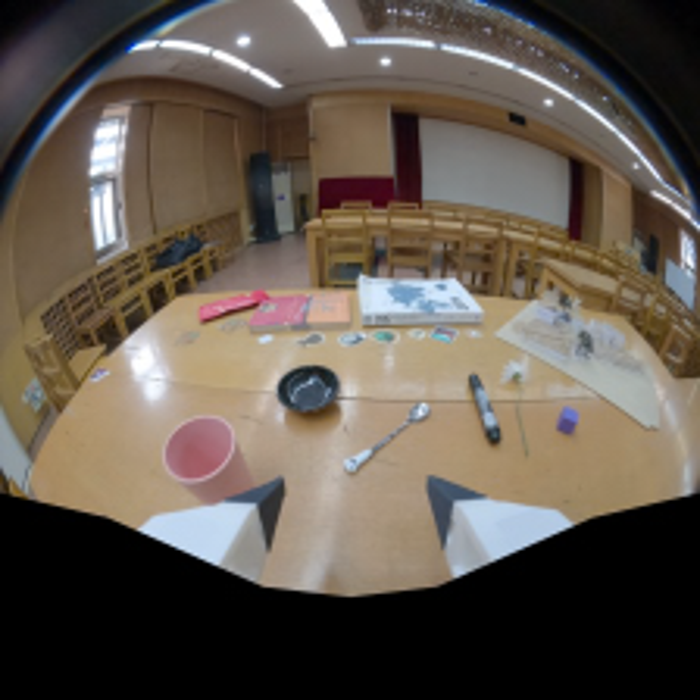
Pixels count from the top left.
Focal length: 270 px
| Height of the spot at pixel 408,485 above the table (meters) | 0.00 |
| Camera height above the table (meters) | 0.29 |
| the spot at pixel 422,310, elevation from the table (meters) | 0.03 |
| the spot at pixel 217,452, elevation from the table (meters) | 0.06 |
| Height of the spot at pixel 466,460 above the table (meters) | 0.00 |
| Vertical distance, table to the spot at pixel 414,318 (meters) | 0.02 |
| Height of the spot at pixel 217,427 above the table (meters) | 0.09 |
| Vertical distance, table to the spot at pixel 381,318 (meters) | 0.02 |
